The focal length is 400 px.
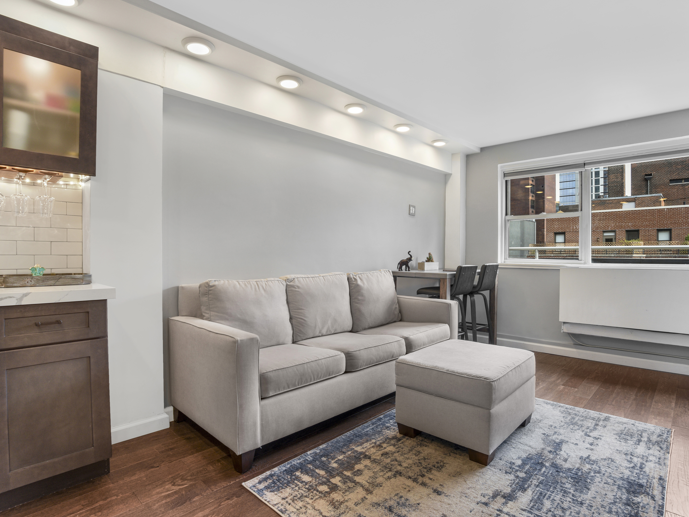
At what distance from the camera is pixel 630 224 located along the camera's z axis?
418 centimetres

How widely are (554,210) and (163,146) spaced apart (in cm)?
424

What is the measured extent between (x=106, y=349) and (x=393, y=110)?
306cm

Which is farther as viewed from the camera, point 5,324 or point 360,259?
point 360,259

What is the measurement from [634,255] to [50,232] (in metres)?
5.08

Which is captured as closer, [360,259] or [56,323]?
[56,323]

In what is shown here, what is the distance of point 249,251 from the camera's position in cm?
317

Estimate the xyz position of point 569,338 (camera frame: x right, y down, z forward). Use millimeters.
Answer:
(2499, 890, 4359)

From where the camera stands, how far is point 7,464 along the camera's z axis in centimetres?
169

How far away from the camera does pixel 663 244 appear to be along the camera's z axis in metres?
3.97

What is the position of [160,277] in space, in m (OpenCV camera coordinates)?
(-1.16, 0.12, 2.57)

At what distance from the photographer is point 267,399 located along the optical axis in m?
2.11

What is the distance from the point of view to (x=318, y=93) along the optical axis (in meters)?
3.34

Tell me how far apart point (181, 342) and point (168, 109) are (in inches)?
61.1

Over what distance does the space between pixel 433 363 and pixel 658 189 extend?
137 inches

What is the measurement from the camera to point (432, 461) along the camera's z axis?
208cm

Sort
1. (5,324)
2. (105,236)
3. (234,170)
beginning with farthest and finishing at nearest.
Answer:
(234,170)
(105,236)
(5,324)

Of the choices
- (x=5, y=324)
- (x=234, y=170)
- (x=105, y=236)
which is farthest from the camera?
(x=234, y=170)

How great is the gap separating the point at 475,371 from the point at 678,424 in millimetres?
1620

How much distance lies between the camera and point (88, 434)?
6.24 ft

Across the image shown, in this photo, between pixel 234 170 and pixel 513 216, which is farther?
pixel 513 216

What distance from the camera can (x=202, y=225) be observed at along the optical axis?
9.48 feet

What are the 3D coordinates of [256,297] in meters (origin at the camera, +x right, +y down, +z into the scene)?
(-0.60, 0.26, 2.73)
